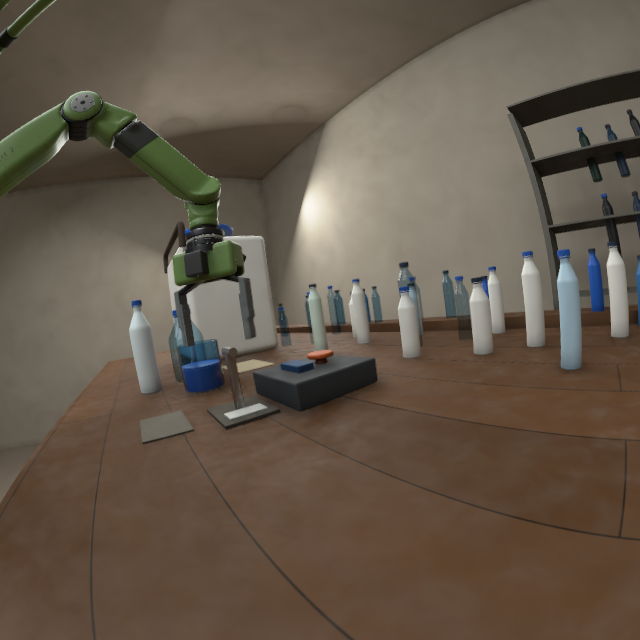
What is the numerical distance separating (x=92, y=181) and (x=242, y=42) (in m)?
2.219

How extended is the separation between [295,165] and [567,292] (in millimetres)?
3014

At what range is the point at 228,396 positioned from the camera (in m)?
0.610

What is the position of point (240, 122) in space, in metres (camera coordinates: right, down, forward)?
(-0.704, -1.748, 2.115)

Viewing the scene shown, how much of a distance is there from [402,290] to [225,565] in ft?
2.238

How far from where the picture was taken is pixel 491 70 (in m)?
1.091

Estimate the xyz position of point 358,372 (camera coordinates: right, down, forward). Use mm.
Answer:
(73, 99, 542)

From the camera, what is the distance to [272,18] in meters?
1.032

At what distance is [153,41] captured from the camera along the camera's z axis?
95.2 cm

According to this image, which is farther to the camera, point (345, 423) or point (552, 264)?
point (552, 264)

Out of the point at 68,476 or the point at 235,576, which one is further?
the point at 68,476

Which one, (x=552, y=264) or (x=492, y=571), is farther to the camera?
(x=552, y=264)

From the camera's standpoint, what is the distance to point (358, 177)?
7.118 ft

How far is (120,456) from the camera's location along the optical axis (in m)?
0.322

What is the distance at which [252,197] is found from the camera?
3374 millimetres

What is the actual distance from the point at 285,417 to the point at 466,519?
0.331 m

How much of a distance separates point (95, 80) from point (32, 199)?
1.727m

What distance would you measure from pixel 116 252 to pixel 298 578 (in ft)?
10.517

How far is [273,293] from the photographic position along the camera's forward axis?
3.515 meters

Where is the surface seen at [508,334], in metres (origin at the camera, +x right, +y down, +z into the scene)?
(0.584, 0.045, 0.777)

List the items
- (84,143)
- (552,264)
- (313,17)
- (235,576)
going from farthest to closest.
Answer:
(84,143) → (313,17) → (552,264) → (235,576)

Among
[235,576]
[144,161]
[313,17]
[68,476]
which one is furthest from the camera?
[313,17]

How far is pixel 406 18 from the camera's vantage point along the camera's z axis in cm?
106.0
